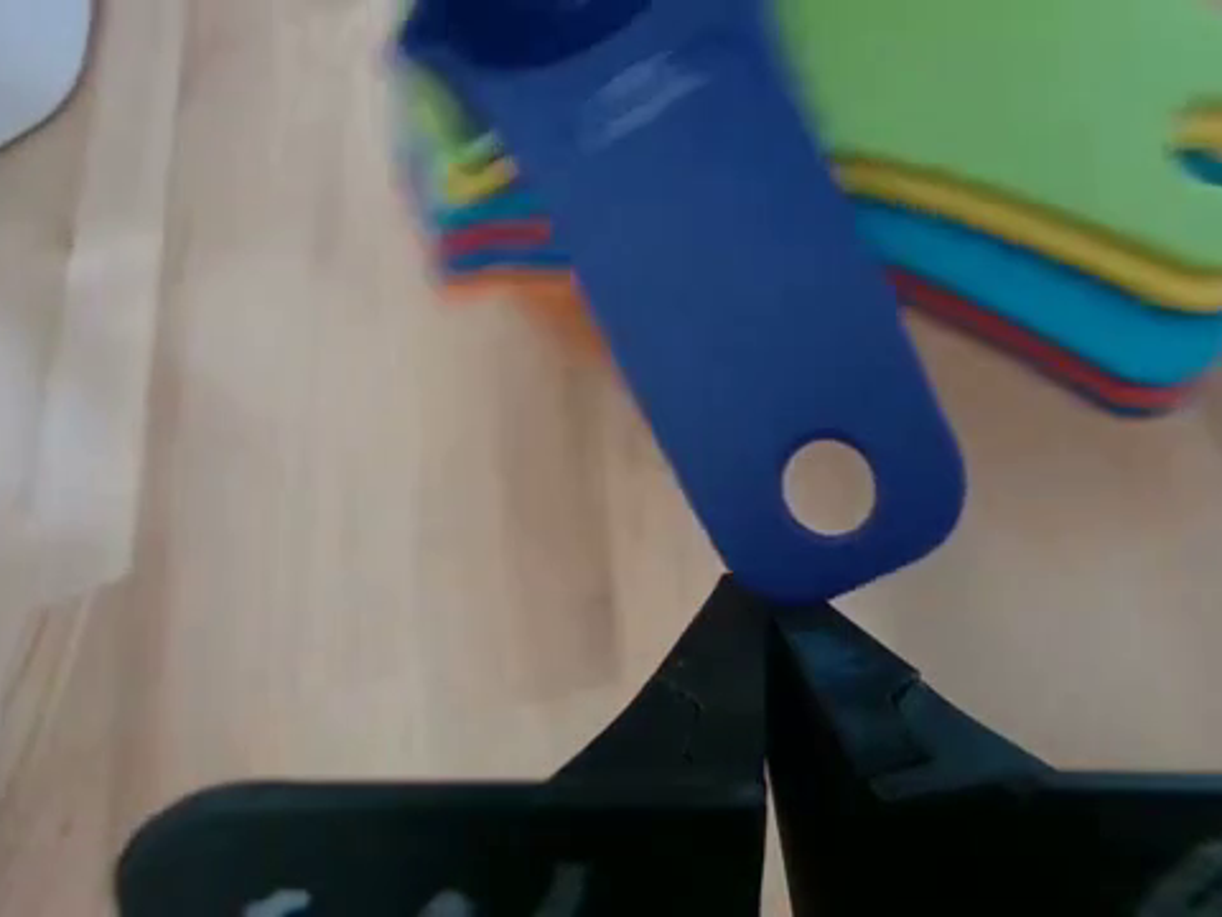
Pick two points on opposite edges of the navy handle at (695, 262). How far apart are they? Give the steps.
Physical size ~ 3.0 cm
Opposite edges: (597, 325), (832, 176)
Size in the image = sqrt((832 - 597)**2 + (325 - 176)**2) = 278 px
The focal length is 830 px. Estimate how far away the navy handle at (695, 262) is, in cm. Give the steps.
Depth = focal length * physical size / size in the image = 830 * 3.0 / 278 = 9.0 cm
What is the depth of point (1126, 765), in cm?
12.4
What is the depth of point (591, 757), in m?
0.062
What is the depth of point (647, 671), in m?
0.158
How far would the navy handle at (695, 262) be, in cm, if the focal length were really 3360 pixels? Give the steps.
Depth = focal length * physical size / size in the image = 3360 * 3.0 / 278 = 36.3 cm
